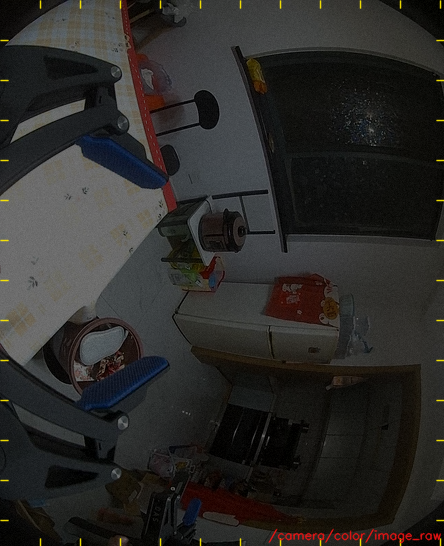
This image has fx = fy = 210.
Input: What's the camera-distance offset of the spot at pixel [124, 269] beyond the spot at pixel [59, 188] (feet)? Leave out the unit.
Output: 3.3
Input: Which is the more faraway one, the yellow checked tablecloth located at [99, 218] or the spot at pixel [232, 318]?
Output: spot at pixel [232, 318]
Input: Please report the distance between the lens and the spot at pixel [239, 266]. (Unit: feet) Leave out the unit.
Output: 6.4
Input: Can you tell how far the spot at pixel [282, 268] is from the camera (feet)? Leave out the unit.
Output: 5.9
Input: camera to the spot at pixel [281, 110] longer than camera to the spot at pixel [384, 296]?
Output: Nope
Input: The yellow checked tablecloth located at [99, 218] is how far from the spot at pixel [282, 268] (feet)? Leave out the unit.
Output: 5.3
